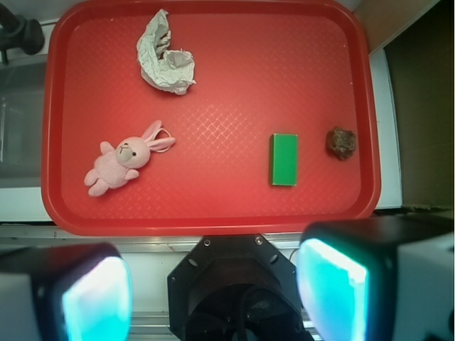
Query: How long is the block @ 284,158, measured along its longest visible side? A rough figure will do.
Result: The estimated length of the block @ 284,158 is 62 mm.
Query: For a two-finger grasp, how wide is the stone @ 342,143? A rough figure will do.
Result: A grasp on the stone @ 342,143 requires a jaw opening of about 39 mm.
Query: Determine whether the block @ 284,158 is wider than 60 mm. (yes/no)
Result: No
